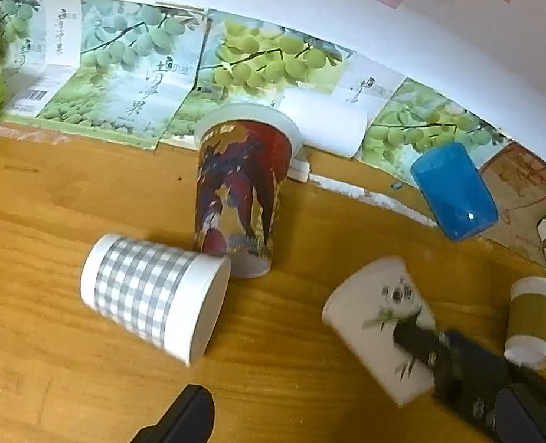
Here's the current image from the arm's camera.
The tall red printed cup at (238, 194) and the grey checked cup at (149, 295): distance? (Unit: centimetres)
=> 9.0 cm.
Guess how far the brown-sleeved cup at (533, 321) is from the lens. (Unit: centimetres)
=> 28.3 cm.
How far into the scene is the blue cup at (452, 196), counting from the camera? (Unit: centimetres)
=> 36.0 cm.
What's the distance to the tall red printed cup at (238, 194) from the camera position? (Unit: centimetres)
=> 24.6 cm.
